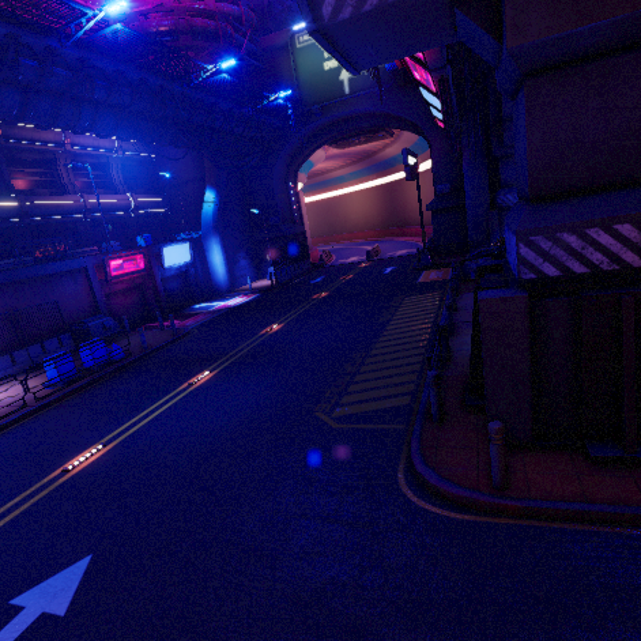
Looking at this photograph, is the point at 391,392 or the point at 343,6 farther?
the point at 391,392

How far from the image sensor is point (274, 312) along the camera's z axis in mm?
24543

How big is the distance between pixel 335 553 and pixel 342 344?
33.8ft

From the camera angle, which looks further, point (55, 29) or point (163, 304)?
point (163, 304)

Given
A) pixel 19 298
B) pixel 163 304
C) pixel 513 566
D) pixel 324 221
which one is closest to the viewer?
pixel 513 566

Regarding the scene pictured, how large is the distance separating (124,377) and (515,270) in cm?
1453

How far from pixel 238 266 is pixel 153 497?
30.2 m

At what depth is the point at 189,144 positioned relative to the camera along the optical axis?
26457 mm

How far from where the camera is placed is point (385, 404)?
10590 mm

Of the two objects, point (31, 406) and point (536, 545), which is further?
point (31, 406)

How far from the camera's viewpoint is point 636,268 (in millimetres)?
6912

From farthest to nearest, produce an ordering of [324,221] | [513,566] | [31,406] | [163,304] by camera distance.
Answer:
[324,221], [163,304], [31,406], [513,566]

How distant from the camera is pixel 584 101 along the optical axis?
6.91 meters

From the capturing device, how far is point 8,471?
10292 mm

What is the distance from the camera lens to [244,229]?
127 ft

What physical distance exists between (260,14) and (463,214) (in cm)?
2419

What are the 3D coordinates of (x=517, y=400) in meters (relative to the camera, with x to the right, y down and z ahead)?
(3.31, 1.38, 7.45)

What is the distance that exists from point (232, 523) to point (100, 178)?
34437 millimetres

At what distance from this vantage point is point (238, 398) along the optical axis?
41.4 ft

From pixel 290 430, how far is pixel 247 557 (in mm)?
3902

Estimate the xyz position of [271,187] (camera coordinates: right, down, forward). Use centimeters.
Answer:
(-435, -1150, 3834)

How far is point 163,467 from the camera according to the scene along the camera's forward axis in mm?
9290

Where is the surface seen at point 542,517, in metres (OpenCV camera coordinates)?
(3.13, 2.81, 6.18)
